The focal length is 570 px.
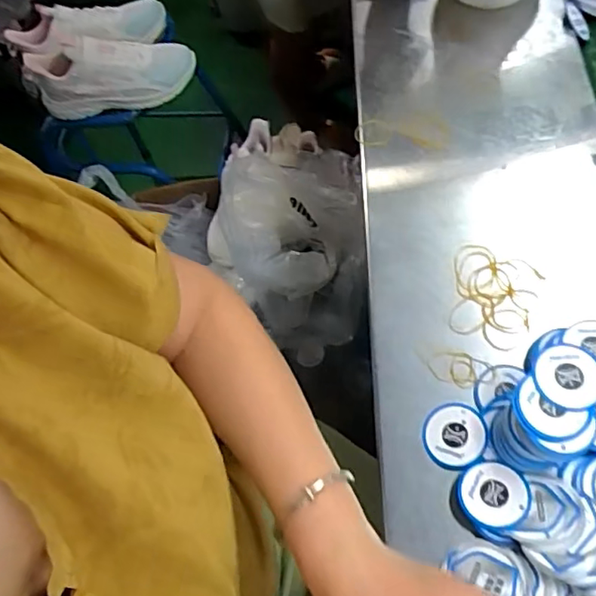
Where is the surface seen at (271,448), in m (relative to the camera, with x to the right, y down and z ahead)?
(-0.017, 0.097, 0.368)

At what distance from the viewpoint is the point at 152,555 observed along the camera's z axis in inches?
11.78

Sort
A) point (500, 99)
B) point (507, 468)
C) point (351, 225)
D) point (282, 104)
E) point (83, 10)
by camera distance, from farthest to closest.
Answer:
point (282, 104), point (83, 10), point (351, 225), point (500, 99), point (507, 468)

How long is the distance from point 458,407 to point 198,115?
3.702ft

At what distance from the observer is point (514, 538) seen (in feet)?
1.289

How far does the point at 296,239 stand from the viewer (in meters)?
0.883

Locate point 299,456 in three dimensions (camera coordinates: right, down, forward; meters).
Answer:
(0.001, 0.102, 0.364)

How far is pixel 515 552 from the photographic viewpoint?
39.6cm

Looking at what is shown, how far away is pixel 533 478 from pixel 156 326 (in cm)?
29.0

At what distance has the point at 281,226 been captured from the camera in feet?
2.919

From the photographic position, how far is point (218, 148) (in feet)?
4.705

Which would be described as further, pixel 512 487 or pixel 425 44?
pixel 425 44

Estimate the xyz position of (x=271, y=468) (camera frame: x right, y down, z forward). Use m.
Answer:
(-0.017, 0.110, 0.366)

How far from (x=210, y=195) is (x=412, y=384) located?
0.665 meters

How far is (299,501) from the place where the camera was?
13.98 inches

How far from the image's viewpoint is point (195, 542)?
0.313 meters

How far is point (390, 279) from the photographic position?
524 millimetres

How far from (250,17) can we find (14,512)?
1.652 metres

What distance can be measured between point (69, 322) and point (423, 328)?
1.040 ft

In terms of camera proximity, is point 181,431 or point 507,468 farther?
point 507,468

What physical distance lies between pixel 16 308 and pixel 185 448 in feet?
0.404

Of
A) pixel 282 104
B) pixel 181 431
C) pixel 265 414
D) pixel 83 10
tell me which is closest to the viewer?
pixel 181 431

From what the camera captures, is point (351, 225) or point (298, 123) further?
point (298, 123)
